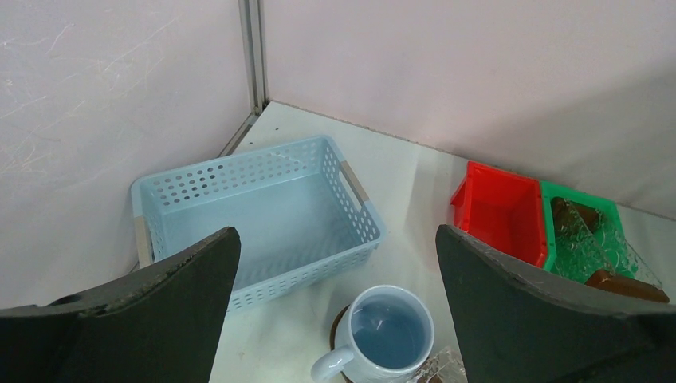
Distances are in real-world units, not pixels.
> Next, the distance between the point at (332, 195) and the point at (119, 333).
512 mm
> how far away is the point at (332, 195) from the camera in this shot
580 mm
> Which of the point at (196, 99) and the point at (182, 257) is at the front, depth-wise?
the point at (182, 257)
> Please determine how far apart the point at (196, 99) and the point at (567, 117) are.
615 mm
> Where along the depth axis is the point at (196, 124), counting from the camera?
567 mm
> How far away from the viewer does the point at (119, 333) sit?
70 mm
